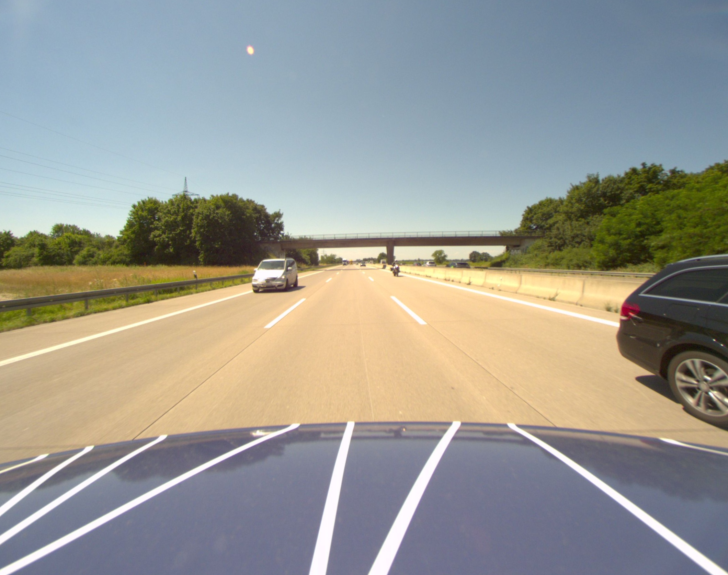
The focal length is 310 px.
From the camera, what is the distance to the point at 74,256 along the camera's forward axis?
248ft

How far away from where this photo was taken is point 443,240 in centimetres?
6402

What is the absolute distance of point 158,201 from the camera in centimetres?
6746

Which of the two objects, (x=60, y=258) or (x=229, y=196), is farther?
(x=60, y=258)

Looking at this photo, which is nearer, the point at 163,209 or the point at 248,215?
the point at 248,215

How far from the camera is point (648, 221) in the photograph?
35.5m

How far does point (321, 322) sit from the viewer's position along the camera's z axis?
8.57 metres

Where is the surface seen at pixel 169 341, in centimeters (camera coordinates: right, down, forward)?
(-437, 121, 690)

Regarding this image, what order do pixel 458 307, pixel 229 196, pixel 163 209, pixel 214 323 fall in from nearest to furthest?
pixel 214 323
pixel 458 307
pixel 229 196
pixel 163 209

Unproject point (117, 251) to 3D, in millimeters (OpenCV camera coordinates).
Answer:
(-53942, -7769, 65469)

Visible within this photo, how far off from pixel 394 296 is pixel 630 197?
5121 cm

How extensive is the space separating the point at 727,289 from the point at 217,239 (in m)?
64.2

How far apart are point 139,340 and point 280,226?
74.2m

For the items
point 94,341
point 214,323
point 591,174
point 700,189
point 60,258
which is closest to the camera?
point 94,341

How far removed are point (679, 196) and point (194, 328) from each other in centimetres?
4140

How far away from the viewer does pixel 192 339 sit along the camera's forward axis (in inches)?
277

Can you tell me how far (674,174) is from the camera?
4839cm

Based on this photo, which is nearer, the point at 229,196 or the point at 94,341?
the point at 94,341

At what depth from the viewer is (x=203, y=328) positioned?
821cm

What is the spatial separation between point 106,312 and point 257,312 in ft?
18.5

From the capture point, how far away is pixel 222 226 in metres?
60.5

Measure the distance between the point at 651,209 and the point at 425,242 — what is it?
1369 inches

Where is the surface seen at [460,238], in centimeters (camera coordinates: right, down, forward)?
(1861, -983, 6163)
